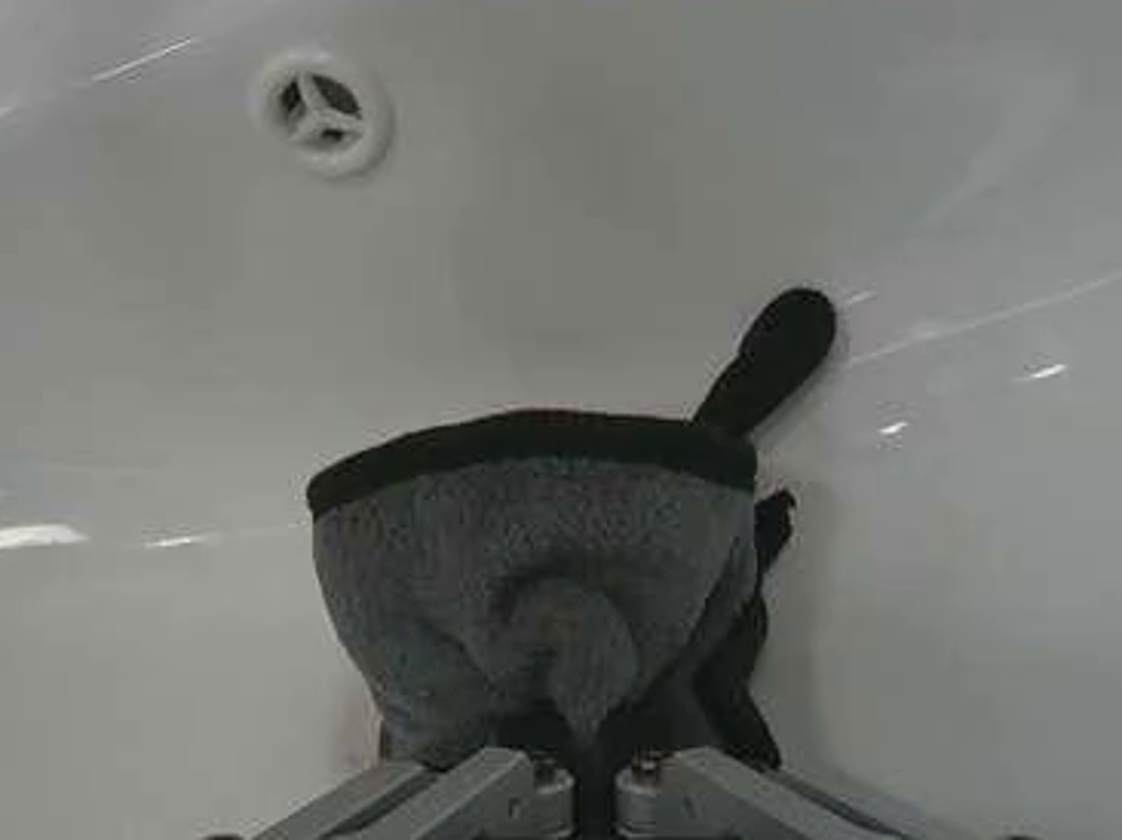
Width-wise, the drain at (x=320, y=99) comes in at 2.9 centimeters.
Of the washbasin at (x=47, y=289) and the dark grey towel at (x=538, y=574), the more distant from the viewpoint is the washbasin.
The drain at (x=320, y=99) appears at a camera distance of 24.4 centimeters.
